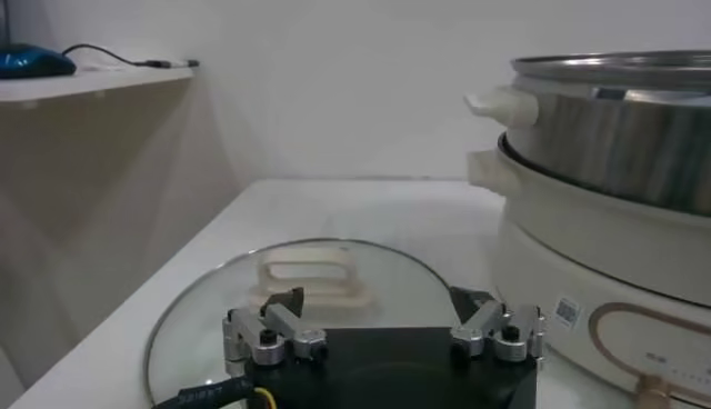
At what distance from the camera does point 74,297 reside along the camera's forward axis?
87.6 centimetres

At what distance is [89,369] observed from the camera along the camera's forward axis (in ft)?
0.97

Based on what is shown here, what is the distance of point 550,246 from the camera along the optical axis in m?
0.27

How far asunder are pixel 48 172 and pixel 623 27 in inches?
42.37

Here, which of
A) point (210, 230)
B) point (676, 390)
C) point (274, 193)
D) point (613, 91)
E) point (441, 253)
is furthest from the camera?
point (274, 193)

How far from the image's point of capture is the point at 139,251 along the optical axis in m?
0.81

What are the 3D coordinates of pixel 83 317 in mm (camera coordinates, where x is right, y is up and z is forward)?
(-686, -272, 900)

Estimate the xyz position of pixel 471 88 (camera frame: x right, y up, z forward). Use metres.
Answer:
(0.188, 0.200, 0.609)

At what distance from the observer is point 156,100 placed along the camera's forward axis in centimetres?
66.9

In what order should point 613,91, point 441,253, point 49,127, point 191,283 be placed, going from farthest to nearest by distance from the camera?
point 49,127 > point 441,253 > point 191,283 > point 613,91

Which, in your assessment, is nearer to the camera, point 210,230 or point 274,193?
point 210,230

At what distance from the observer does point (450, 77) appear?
60.5 centimetres

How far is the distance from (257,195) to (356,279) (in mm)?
362

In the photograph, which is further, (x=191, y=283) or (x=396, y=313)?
(x=191, y=283)

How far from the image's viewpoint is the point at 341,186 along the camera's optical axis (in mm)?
660

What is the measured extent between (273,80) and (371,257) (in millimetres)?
386

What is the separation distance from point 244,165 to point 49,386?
47.6 centimetres

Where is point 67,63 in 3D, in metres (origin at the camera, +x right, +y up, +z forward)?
(-0.369, 0.182, 0.457)

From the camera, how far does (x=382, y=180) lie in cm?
68.3

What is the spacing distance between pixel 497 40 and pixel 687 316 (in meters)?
0.49

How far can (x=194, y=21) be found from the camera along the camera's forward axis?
2.007ft

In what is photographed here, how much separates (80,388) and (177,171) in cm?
51.0
